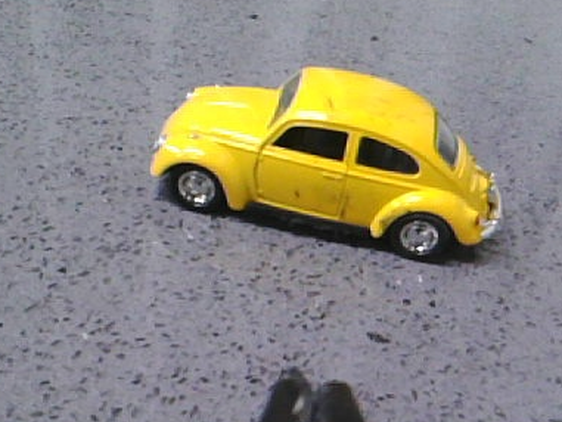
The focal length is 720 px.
grip width for the yellow beetle at pixel (345, 146)	1.8 in
